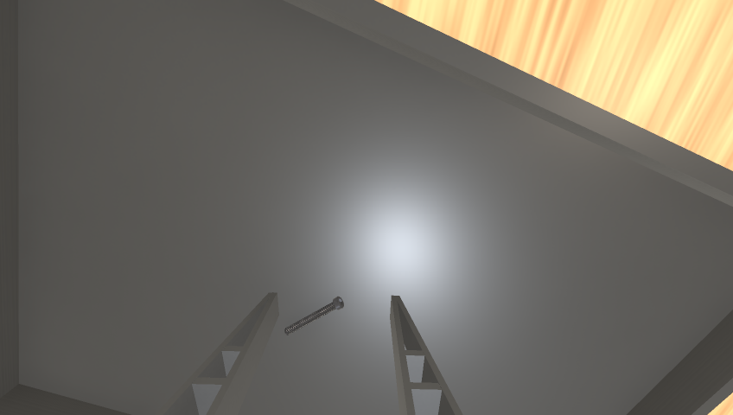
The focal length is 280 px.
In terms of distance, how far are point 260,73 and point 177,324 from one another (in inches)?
3.96

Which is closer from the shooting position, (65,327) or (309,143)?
(309,143)

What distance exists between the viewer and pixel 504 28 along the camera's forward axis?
0.080 meters

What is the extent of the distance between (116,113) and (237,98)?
0.125 ft

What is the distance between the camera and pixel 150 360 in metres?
0.118

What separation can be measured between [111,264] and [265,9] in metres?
0.103

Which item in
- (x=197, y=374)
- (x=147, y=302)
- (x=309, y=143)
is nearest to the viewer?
(x=197, y=374)

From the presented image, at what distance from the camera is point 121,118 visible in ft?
0.284

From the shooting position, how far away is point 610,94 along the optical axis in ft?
0.280

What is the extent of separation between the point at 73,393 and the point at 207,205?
0.117 metres

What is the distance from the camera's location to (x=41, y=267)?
0.104m

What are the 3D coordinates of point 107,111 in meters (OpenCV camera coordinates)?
(-0.079, -0.029, 0.086)

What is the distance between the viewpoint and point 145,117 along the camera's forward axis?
8.6 cm

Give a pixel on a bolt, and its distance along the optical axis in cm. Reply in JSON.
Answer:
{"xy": [315, 316], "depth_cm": 10.6}

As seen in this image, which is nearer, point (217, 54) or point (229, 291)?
point (217, 54)

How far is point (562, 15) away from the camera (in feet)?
0.259

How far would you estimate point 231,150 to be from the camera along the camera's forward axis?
8.9 cm

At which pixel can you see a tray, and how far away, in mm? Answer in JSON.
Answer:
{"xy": [346, 199], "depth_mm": 94}

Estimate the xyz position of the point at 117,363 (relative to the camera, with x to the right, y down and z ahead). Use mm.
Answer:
(-105, 66, 119)
